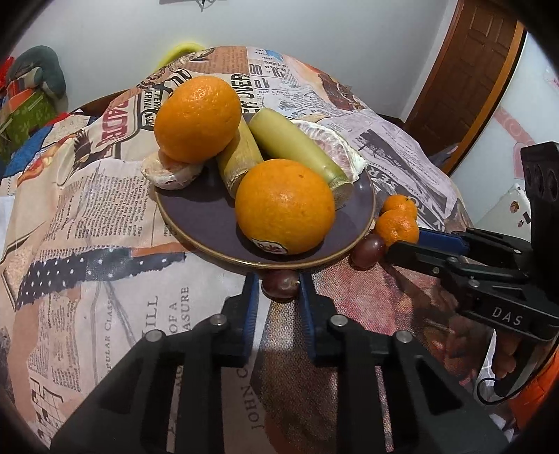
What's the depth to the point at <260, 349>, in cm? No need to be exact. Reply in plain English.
The range from the camera to the point at <260, 349> is 10 centimetres.
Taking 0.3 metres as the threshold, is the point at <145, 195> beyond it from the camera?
No.
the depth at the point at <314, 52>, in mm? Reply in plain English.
The point at <314, 52> sits 1156 millimetres from the camera.
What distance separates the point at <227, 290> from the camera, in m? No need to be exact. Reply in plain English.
The point at <227, 290> lies at roughly 0.12 metres from the camera.
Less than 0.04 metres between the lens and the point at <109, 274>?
No.
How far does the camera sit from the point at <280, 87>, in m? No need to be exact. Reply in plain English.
The point at <280, 87> lies at roughly 0.39 metres from the camera.
